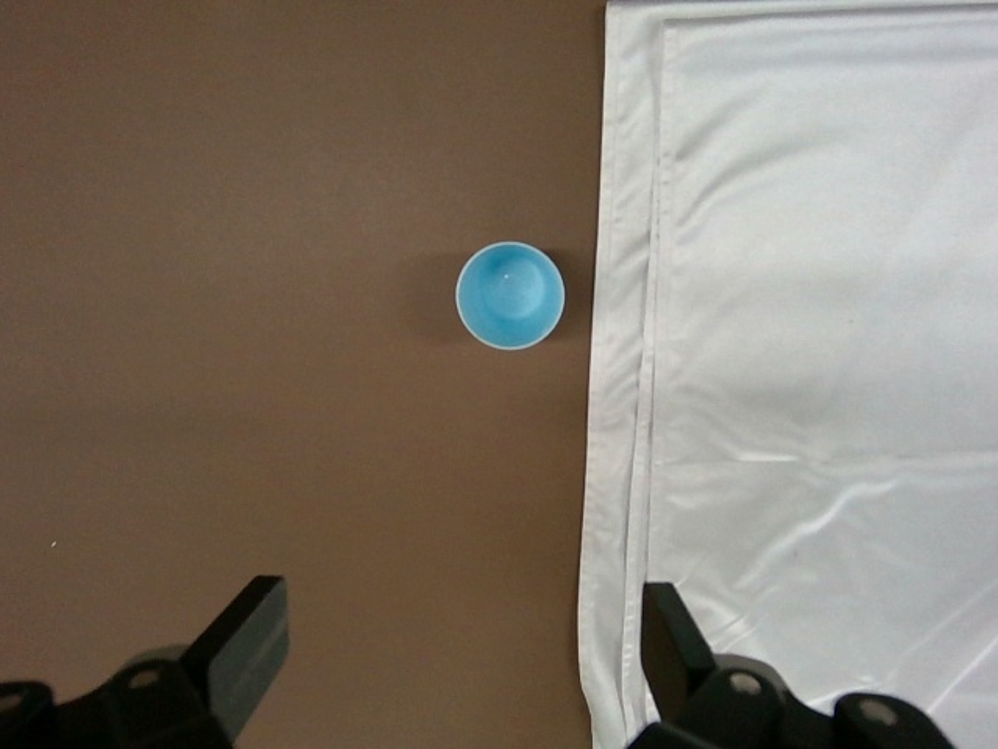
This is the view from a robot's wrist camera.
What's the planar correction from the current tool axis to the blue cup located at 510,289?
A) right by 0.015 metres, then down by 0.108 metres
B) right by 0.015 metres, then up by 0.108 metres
B
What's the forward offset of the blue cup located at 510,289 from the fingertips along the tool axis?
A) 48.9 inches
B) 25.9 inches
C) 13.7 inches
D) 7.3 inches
C
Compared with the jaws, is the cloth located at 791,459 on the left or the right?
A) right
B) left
A
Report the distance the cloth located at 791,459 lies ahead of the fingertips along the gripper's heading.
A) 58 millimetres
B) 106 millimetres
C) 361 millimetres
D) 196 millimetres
C
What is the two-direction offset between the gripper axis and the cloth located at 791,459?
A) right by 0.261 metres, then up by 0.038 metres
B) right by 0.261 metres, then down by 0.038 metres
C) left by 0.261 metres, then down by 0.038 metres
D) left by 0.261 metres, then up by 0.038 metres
B
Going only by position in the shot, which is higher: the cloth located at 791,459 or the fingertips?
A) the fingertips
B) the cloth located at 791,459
B
